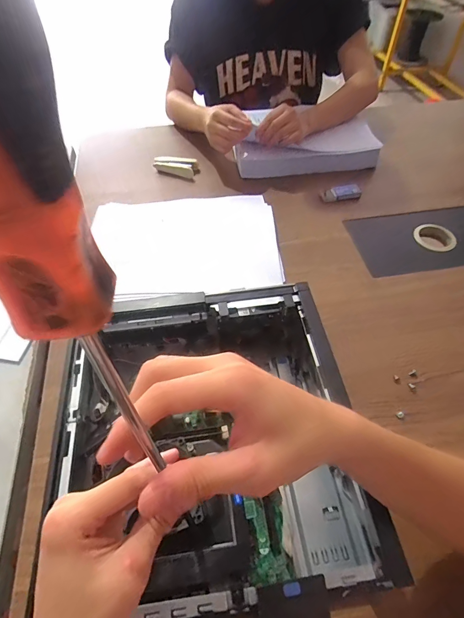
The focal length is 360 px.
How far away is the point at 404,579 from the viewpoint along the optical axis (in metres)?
0.278

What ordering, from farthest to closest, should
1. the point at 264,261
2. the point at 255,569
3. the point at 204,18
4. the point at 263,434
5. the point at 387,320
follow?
1. the point at 204,18
2. the point at 264,261
3. the point at 387,320
4. the point at 255,569
5. the point at 263,434

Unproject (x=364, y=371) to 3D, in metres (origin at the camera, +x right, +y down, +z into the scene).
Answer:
(0.183, 0.087, 0.502)

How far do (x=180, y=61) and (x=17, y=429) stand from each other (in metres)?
0.949

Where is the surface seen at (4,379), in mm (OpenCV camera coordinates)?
(-300, 93, 478)

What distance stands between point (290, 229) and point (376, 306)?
0.223m

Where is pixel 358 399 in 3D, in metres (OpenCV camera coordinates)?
(0.170, 0.121, 0.484)

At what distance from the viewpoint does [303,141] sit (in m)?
0.818

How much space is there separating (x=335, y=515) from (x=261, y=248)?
40.2 centimetres

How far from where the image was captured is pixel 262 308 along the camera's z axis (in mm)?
445

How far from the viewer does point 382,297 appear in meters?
0.563

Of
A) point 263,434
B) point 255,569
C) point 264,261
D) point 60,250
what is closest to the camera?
point 60,250

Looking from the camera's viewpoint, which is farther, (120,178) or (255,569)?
(120,178)

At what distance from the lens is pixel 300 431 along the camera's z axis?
201mm

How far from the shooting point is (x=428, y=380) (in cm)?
47.5

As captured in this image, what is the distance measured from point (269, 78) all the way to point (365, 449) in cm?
100.6

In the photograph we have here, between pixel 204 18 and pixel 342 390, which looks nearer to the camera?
pixel 342 390

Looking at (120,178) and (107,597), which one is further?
(120,178)

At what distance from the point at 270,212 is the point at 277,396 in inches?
20.32

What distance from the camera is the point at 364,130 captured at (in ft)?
2.758

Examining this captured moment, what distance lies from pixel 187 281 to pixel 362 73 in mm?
665

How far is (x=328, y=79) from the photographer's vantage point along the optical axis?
103.8cm

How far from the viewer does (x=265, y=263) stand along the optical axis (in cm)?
59.4
